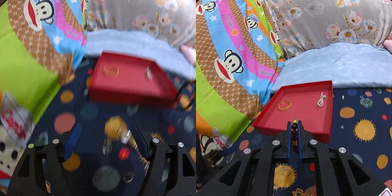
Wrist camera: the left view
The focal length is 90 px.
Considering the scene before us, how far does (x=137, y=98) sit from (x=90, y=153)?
0.150 meters

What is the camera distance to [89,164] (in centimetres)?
12.8

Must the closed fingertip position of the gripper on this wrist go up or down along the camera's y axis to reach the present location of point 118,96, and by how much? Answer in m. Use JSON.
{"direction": "up", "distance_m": 0.037}

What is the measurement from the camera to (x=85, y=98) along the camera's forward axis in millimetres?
232

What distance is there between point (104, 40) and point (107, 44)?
0.097 meters

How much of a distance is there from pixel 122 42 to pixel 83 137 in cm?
60.3

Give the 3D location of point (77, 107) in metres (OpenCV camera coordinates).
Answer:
(-0.047, 0.023, 0.213)

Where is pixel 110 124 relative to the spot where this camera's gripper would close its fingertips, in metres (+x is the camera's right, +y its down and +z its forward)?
(0.015, 0.019, 0.055)

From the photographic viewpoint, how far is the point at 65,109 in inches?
8.23

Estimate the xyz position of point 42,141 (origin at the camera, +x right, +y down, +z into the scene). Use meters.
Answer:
(-0.115, 0.088, 0.150)

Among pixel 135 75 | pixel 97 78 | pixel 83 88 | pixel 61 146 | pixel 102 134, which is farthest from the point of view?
pixel 135 75

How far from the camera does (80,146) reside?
0.495 feet

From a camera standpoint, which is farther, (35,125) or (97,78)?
(97,78)

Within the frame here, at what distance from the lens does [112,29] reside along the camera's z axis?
87.7cm

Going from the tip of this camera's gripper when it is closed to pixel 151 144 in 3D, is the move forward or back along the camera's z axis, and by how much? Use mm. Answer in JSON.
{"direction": "back", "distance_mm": 65}

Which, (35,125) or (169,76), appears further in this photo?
(169,76)

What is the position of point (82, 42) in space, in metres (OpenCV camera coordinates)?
(-0.086, -0.288, 0.412)

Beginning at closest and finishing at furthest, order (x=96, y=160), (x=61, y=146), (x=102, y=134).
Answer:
(x=61, y=146)
(x=96, y=160)
(x=102, y=134)

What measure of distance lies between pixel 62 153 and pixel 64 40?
432mm

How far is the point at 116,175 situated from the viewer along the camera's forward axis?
0.375 ft

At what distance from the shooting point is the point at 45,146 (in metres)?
0.066

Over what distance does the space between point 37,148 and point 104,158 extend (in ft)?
0.374

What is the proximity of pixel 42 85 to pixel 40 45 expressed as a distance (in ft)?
0.507

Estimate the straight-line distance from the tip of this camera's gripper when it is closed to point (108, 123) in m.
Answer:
0.060

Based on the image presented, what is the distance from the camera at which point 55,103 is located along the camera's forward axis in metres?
0.220

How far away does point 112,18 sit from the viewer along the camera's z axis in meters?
0.760

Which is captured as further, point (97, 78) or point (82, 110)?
point (97, 78)
